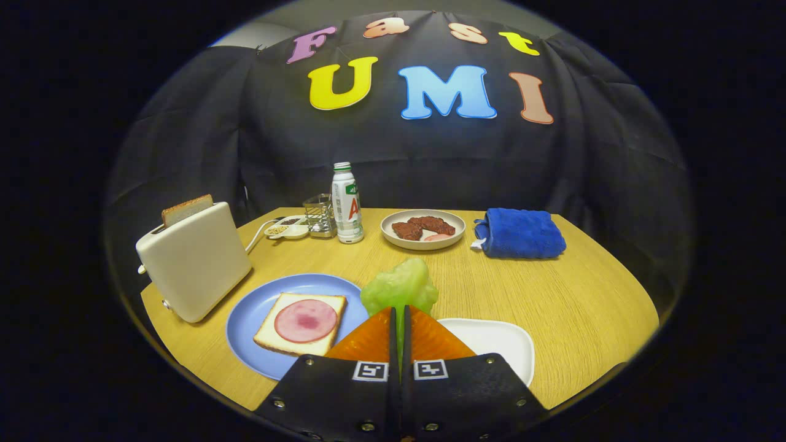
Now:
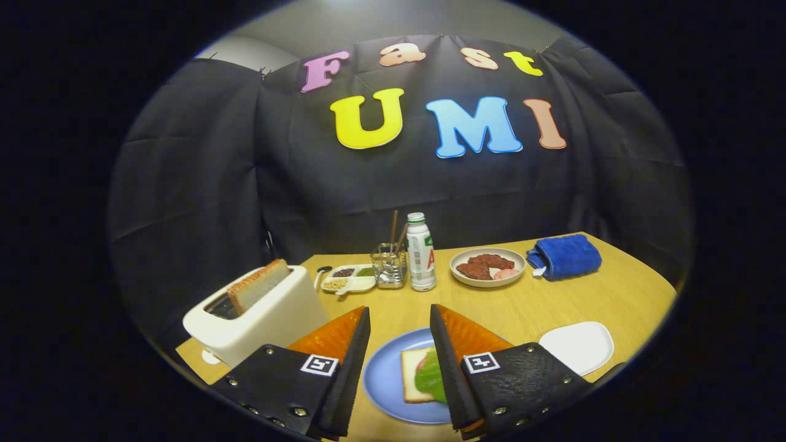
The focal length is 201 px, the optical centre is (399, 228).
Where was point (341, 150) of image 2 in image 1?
[312, 111]
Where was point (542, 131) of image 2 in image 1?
[525, 104]
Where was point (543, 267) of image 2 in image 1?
[483, 239]
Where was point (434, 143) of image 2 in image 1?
[400, 105]
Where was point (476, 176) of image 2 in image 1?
[441, 139]
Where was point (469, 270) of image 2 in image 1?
[400, 228]
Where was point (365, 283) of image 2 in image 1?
[300, 231]
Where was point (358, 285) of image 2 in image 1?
[294, 232]
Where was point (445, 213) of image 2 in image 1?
[404, 174]
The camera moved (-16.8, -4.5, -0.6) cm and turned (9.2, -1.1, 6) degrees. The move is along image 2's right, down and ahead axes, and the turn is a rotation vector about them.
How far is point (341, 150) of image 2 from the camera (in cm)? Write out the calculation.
Match in image 1: (312, 111)
Lens distortion: too large to triangulate
Estimated depth ≈ 73.8 cm
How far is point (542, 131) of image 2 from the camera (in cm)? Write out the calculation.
Match in image 1: (525, 104)
Lens distortion: too large to triangulate
Estimated depth ≈ 60.1 cm
